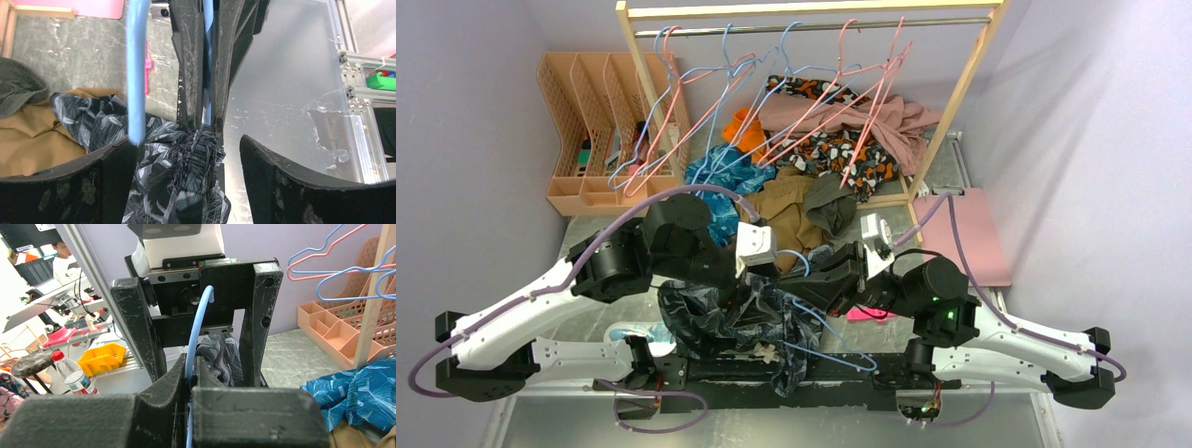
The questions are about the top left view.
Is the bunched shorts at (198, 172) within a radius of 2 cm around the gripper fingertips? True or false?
false

